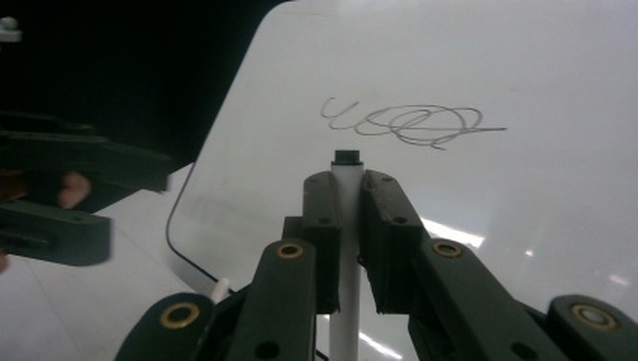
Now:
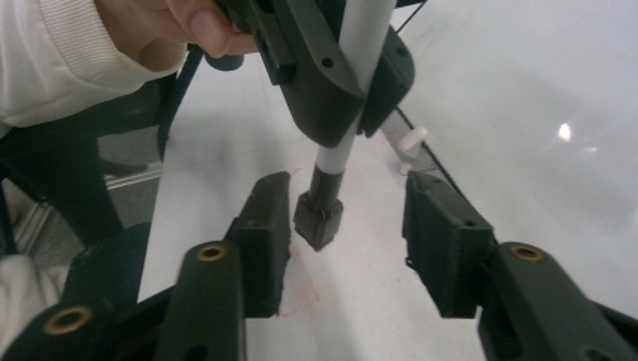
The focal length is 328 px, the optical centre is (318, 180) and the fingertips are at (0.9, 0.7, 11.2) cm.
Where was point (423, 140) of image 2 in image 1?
[229, 288]
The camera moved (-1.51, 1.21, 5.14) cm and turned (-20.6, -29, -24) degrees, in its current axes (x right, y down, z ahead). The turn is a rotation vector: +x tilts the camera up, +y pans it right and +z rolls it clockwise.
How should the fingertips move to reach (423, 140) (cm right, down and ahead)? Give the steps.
In image 1: (229, 288)
Lens distortion: small
With the camera's turn undone = (229, 288) rotated by (20.6, 29, 24) degrees = (386, 158)
Disparity in x = 386 − 423 = -37 px
Pixels from centre = 386 − 318 = 68 px
Depth = (focal length × move right − pixels from centre × move ahead) / disparity = (328 × (-1.51) − 68 × 5.14) / (-37) = (-495.28 − 349.52) / (-37) = -844.8 / (-37) = 22.8 cm
Right of the camera = (x − centre x) × depth / focal length = (423 − 318) × 22.8 / 328 = 7.3 cm
Down from the camera = (y − centre y) × depth / focal length = (140 − 180) × 22.8 / 328 = -2.8 cm
Offset = (right, down, depth) − fingertips = (7.3, -2.8, 22.8) − (0.9, 0.7, 11.2) = (6.4, -3.5, 11.6) cm
Between the fingers? no
